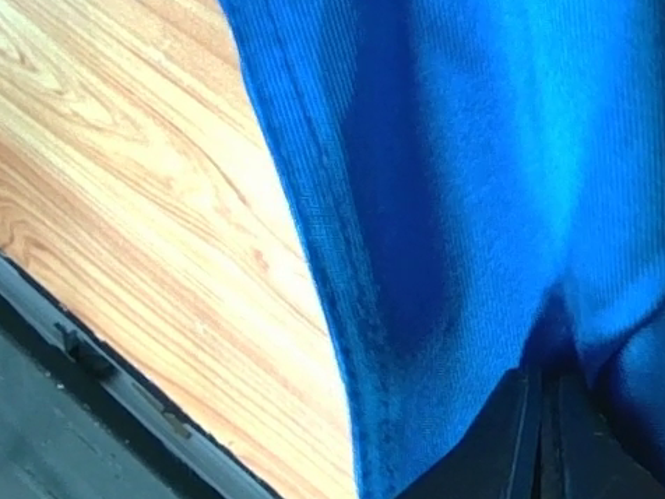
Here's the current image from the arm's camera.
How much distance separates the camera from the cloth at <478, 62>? Estimated at 13.7 centimetres.
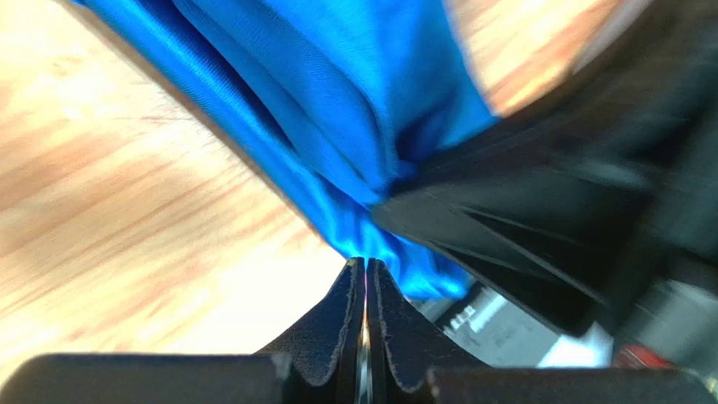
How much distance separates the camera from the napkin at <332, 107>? Estimated at 12.9 centimetres.
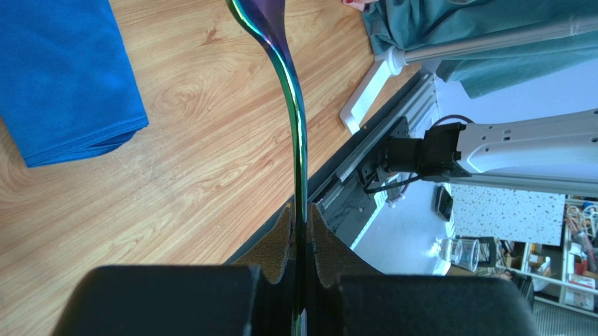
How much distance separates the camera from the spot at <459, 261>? Estimated at 85.4 centimetres.
